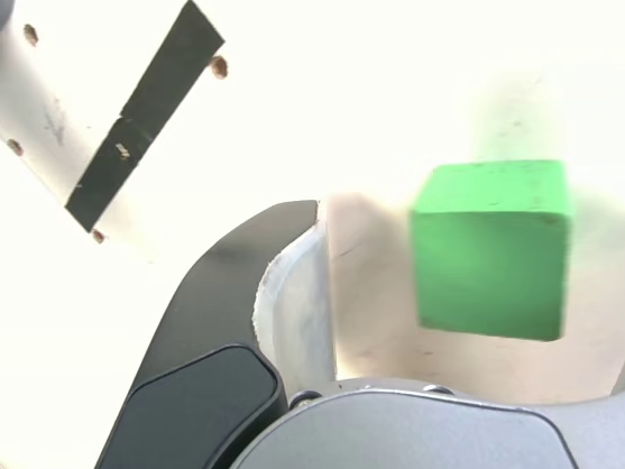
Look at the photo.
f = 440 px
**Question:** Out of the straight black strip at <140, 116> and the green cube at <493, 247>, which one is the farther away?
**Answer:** The straight black strip is deeper.

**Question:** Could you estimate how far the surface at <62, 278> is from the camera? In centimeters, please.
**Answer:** 28.8 centimeters or so.

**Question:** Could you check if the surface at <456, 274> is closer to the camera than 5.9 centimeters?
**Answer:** Nope.

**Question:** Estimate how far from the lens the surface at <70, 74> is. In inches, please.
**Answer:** The depth is 8.0 inches.

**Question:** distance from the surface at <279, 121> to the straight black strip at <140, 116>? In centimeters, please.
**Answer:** approx 7.0 centimeters

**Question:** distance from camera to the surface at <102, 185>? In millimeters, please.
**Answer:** Looks like 228 millimeters.

